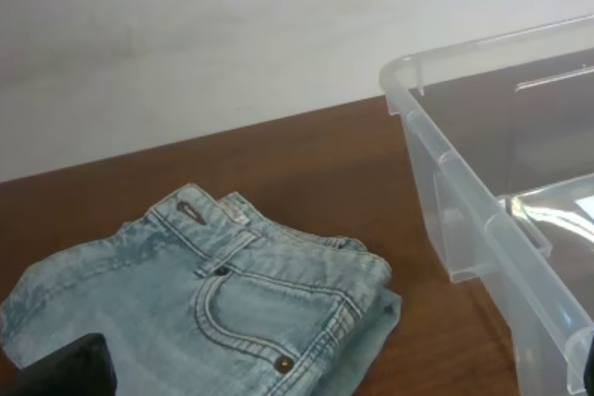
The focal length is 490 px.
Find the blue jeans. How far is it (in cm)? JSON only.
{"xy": [240, 306], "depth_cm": 30.3}
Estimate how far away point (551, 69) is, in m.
0.355
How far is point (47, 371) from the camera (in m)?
0.076
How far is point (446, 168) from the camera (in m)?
0.236
